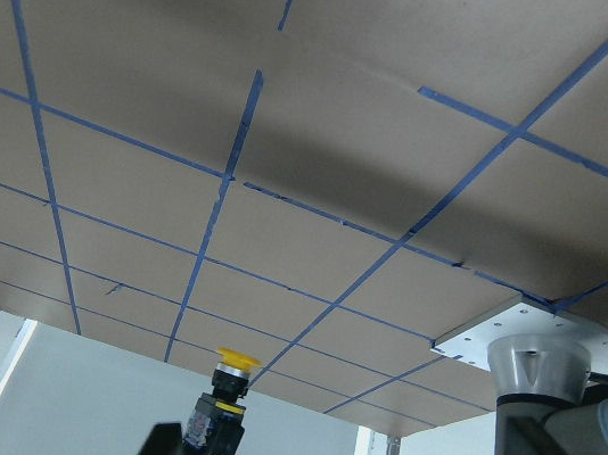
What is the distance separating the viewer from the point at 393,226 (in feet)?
2.200

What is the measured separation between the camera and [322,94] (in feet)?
1.686

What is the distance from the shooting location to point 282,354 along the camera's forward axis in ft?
3.857

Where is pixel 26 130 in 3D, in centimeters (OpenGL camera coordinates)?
(-35.4, 12.4, -67.6)

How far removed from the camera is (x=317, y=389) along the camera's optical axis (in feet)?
4.405

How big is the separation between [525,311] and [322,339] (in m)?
0.418

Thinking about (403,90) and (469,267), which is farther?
(469,267)

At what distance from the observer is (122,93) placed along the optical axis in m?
0.577

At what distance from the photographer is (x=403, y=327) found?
2.988 ft

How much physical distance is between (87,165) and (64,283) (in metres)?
0.498

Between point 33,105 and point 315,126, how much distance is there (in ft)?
1.132

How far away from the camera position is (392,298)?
0.831 metres

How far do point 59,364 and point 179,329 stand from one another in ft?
5.133

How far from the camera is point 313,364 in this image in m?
1.179

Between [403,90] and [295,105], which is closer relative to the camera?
[403,90]

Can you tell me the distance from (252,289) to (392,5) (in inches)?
23.53

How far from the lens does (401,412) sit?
133.6 centimetres

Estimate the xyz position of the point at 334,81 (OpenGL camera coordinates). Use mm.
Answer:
(28, 136, -497)

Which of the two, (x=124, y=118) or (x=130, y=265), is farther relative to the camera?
(x=130, y=265)

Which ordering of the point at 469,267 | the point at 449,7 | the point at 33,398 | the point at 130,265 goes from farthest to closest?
the point at 33,398 > the point at 130,265 > the point at 469,267 > the point at 449,7

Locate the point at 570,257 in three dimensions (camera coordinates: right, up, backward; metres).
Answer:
(0.322, -0.036, -0.639)

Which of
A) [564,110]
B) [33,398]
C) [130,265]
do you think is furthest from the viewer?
[33,398]

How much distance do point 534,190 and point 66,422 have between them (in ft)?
7.857
